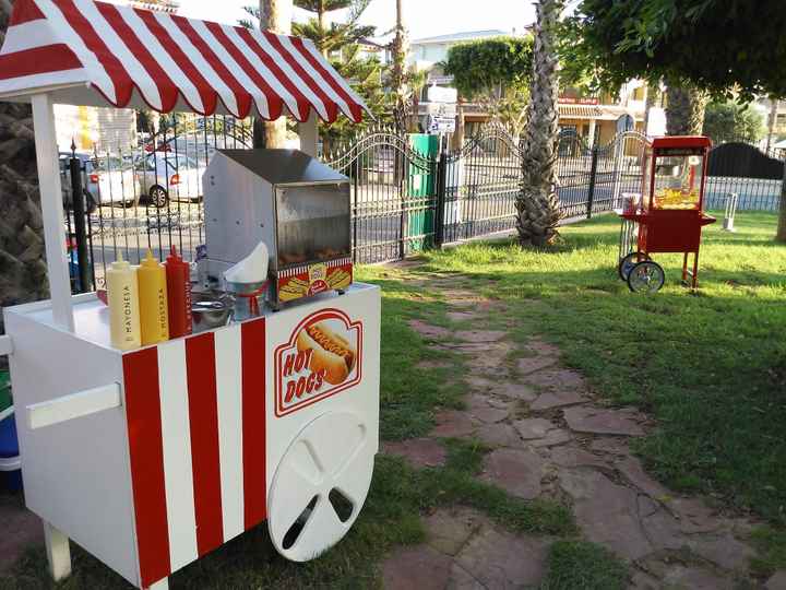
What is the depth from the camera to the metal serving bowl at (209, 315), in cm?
241.2
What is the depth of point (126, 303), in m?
2.139
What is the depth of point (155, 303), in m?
2.207
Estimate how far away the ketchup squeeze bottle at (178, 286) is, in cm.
228.5
